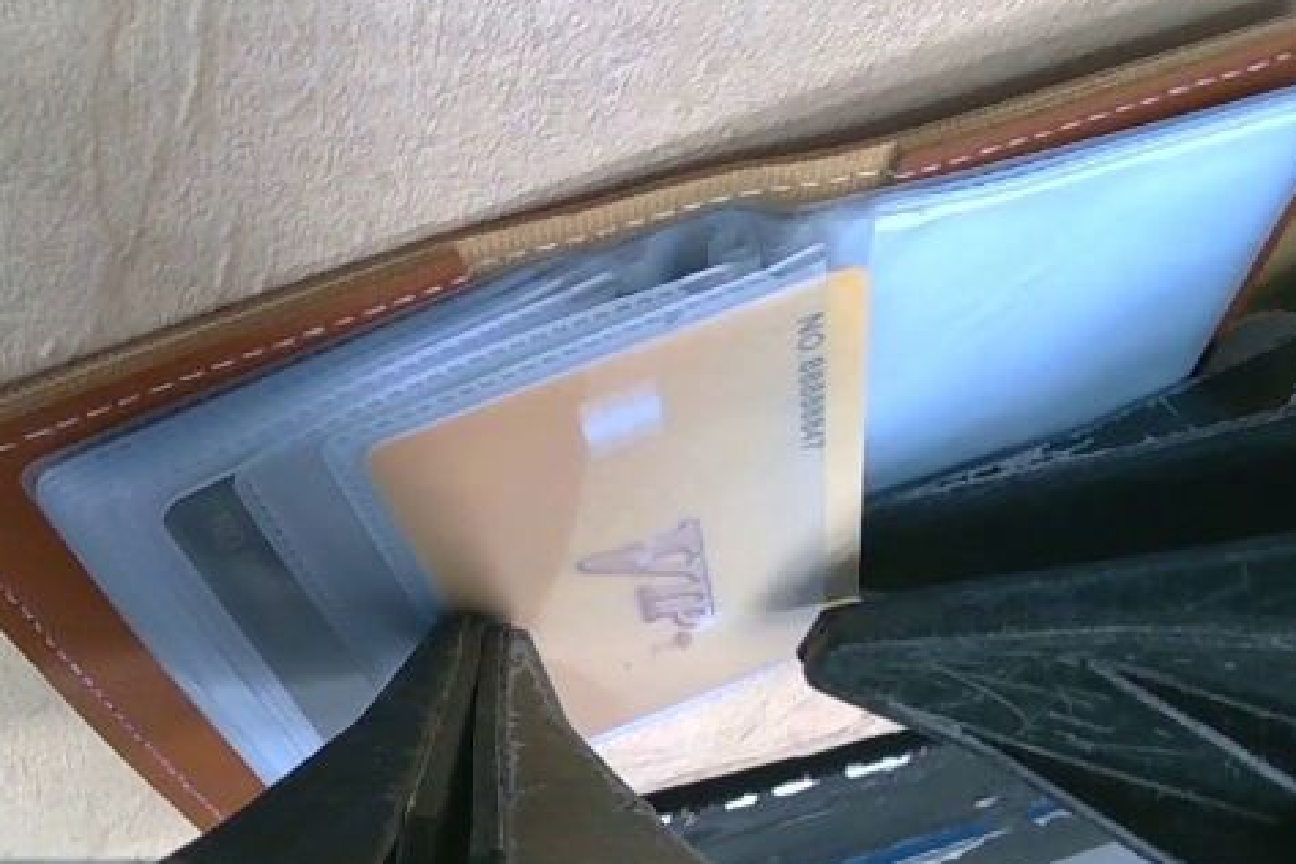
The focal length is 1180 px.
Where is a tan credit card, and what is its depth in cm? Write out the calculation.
Pixel: (624, 507)
Edges: (454, 603), (862, 445)
Size in the image = √((862 - 454)² + (603 - 445)²) = 438 px
Real size ≈ 5.4 cm
Distance from the camera = focal length × real size / size in the image = 1180 × 5.4 / 438 = 14.5 cm
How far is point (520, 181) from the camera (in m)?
0.11
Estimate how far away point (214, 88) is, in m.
0.09
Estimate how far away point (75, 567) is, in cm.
11.9
